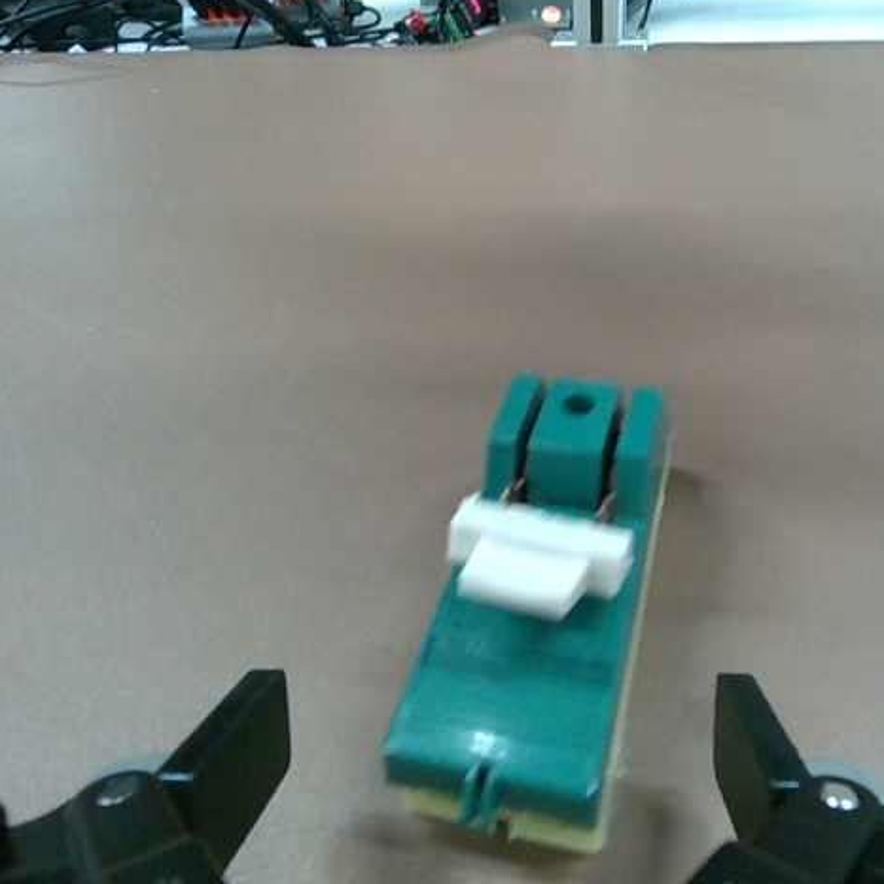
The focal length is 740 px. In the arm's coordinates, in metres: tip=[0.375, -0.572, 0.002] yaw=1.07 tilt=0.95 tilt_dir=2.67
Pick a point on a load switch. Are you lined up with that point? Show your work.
Load switch: at (532, 638)
Spot straight below the gripper: (501, 715)
Offset right in the image ≈ 0.008 m
Offset up in the image ≈ 0.008 m
Image right, in the arm's axes = (cos(yaw), sin(yaw)) = (cos(1.07), sin(1.07)) = (0.480, 0.877)
Image up, in the arm's axes = (-sin(yaw), cos(yaw)) = (-0.877, 0.480)
Move = offset right × image right + offset up × image up = 0.008 × (0.480, 0.877) + 0.008 × (-0.877, 0.480) = (-0.003, 0.011) m
New position = tip + move = (0.375, -0.572) + (-0.003, 0.011) = (0.372, -0.561) m
Distance to move = √((-0.003)² + 0.011²) = 0.011 m
Lined up (within 0.02 m)? 0.011 < 0.02, so yes
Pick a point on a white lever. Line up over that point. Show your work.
White lever: at (536, 555)
Spot straight below the gripper: (501, 715)
Offset right in the image ≈ 0.010 m
Offset up in the image ≈ 0.019 m
Image right, in the arm's axes = (cos(yaw), sin(yaw)) = (cos(1.07), sin(1.07)) = (0.480, 0.877)
Image up, in the arm's axes = (-sin(yaw), cos(yaw)) = (-0.877, 0.480)
Move = offset right × image right + offset up × image up = 0.010 × (0.480, 0.877) + 0.019 × (-0.877, 0.480) = (-0.012, 0.018) m
New position = tip + move = (0.375, -0.572) + (-0.012, 0.018) = (0.363, -0.554) m
Distance to move = √((-0.012)² + 0.018²) = 0.022 m
Lined up already (within 0.02 m)? 0.022 ≥ 0.02, so no
